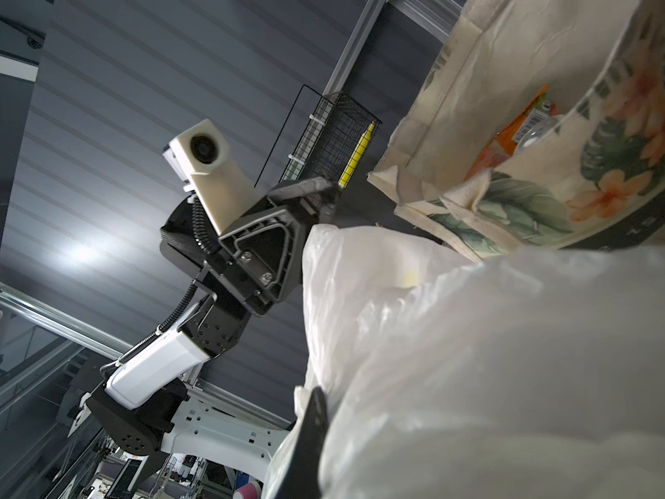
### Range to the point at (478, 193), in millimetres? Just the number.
172

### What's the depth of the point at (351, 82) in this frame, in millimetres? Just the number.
593

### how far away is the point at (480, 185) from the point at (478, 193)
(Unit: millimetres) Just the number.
5

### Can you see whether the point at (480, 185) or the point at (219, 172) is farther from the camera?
point at (219, 172)

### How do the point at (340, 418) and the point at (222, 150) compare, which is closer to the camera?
point at (340, 418)

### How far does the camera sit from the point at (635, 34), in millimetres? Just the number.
125

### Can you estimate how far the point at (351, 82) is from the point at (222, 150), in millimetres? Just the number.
475

